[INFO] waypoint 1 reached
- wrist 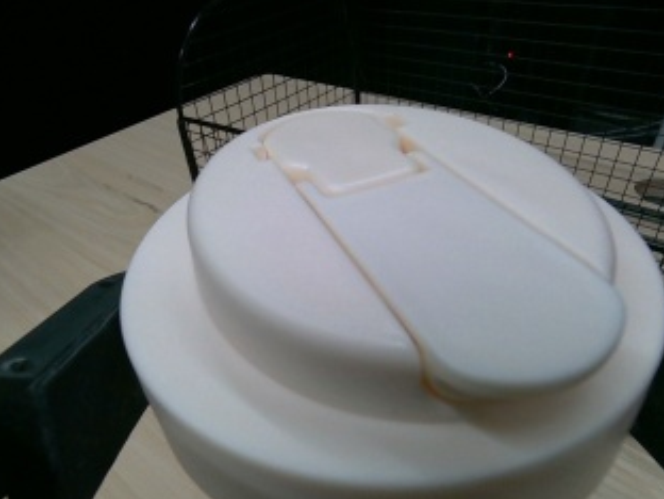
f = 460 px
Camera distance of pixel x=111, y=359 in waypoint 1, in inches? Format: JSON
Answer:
{"result_in": 2.8}
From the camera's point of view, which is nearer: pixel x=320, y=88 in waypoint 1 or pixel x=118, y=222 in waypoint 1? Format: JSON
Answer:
{"result": "pixel x=118, y=222 in waypoint 1"}
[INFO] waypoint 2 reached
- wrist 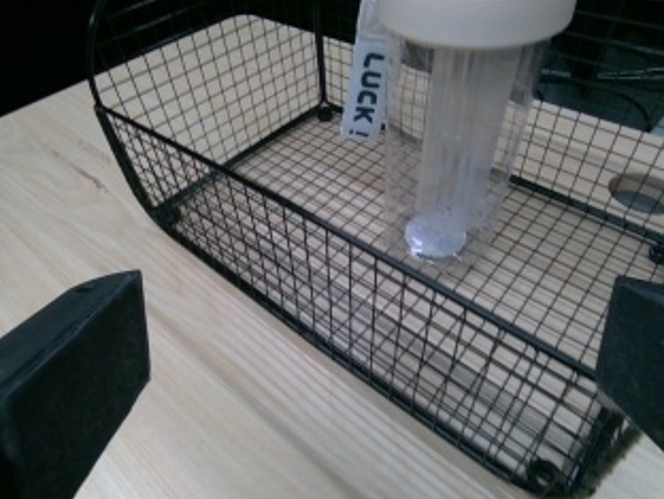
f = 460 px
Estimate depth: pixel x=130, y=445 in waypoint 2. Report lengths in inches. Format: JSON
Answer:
{"result_in": 9.4}
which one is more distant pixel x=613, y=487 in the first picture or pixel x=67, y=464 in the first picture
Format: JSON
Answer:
{"result": "pixel x=613, y=487 in the first picture"}
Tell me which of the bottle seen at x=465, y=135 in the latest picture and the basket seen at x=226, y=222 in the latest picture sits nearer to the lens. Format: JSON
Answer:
{"result": "bottle"}
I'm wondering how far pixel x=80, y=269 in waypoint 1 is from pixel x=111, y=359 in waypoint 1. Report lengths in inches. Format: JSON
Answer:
{"result_in": 12.5}
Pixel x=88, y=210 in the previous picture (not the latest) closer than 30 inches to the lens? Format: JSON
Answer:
{"result": true}
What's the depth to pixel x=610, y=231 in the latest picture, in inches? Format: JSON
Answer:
{"result_in": 12.7}
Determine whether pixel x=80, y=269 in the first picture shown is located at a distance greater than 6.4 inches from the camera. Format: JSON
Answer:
{"result": true}
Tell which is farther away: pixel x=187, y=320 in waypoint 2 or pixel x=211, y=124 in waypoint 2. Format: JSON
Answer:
{"result": "pixel x=211, y=124 in waypoint 2"}
